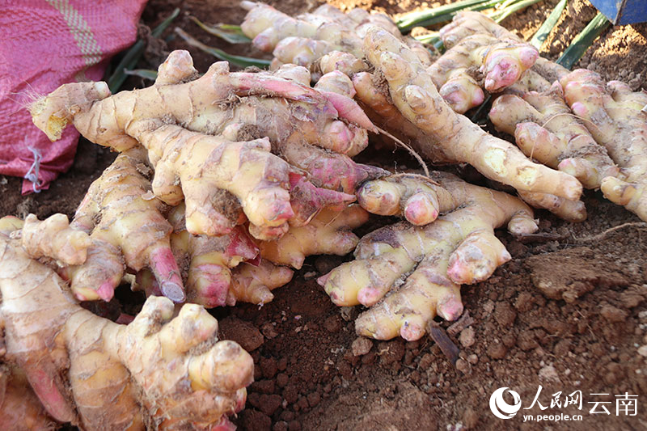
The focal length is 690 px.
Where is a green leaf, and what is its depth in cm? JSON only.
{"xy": [222, 53], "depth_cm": 61.7}
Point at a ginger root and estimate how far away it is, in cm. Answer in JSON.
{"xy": [208, 136], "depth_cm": 38.8}
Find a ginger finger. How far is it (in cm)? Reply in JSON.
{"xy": [460, 128], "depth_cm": 44.5}
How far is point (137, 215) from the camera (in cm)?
39.5
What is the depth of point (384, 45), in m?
0.441
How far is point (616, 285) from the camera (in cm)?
38.7
